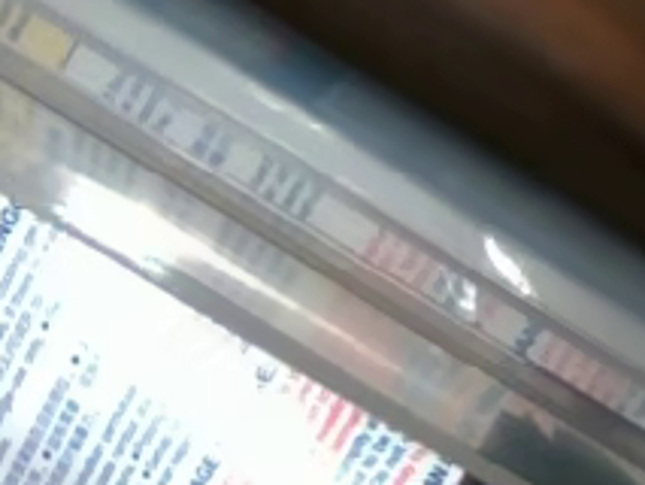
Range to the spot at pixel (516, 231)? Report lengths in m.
0.157 metres
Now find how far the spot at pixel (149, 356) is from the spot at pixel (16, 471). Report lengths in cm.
2.9 centimetres
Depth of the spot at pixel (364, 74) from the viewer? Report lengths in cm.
15.6 centimetres
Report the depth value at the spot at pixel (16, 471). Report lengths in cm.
16.9 centimetres
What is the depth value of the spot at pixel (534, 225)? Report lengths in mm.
156 millimetres
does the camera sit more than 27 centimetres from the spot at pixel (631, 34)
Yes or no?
No
